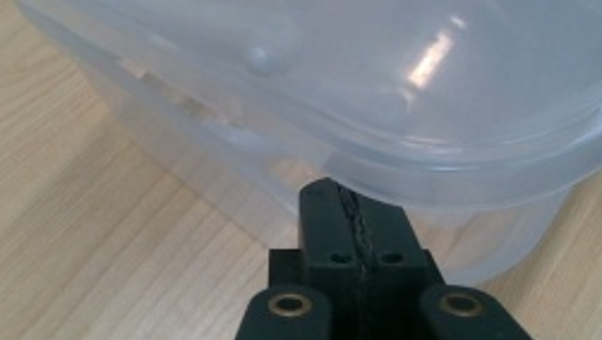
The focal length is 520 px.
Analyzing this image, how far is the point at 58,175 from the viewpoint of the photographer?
0.25m

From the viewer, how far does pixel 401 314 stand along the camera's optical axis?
8.1 cm

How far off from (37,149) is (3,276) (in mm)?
64

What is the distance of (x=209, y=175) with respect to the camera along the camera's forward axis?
245mm

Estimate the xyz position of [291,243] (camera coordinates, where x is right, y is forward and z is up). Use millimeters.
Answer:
(-4, 235, -33)

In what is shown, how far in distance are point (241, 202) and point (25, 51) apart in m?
0.15

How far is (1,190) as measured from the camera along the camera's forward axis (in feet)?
0.81

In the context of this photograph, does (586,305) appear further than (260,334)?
Yes

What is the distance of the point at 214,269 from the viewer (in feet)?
0.76

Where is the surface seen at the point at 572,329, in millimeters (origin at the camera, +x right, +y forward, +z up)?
(117, 223, -69)

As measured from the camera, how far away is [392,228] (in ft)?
0.30

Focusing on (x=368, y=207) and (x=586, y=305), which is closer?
(x=368, y=207)

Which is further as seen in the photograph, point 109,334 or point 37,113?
point 37,113

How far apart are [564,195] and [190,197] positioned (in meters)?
0.18

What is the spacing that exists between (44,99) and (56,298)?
105 mm

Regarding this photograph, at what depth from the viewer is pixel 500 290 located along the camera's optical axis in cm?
23.0

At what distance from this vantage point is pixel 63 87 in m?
0.27
